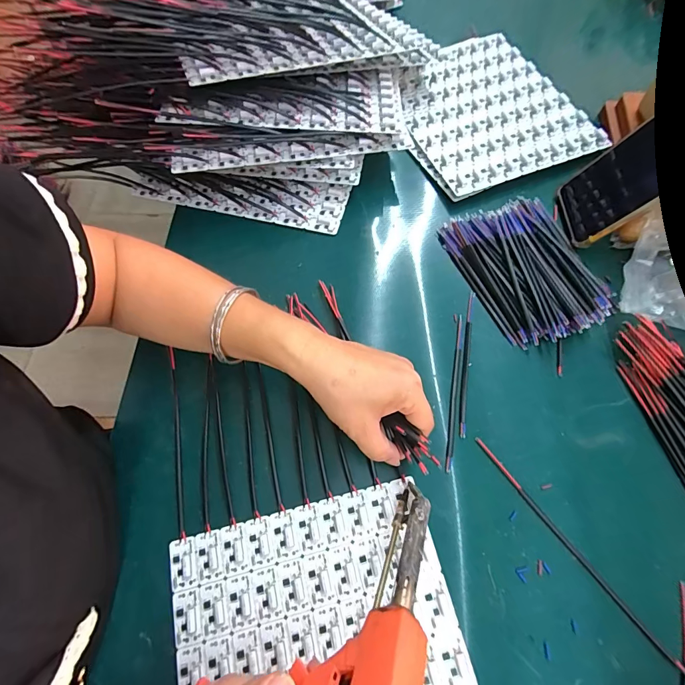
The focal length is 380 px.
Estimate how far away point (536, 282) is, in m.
0.37
